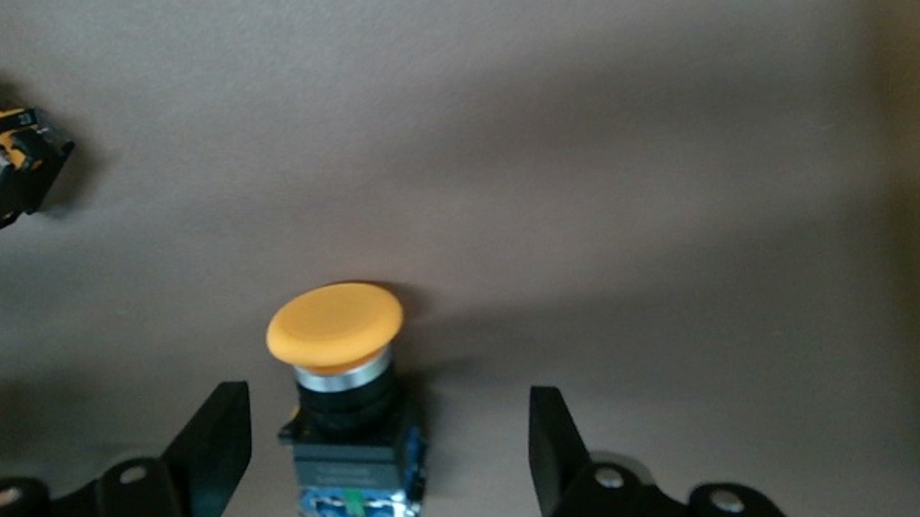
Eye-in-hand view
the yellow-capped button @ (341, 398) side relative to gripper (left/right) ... left
